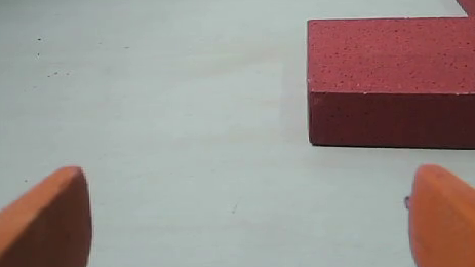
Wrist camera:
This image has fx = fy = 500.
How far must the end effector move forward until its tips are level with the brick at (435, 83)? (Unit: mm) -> 250
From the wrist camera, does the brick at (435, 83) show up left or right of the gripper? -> right
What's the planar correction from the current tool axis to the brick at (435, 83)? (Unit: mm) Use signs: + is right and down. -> (141, 70)
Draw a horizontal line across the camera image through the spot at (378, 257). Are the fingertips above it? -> yes
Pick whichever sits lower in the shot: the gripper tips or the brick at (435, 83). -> the gripper tips
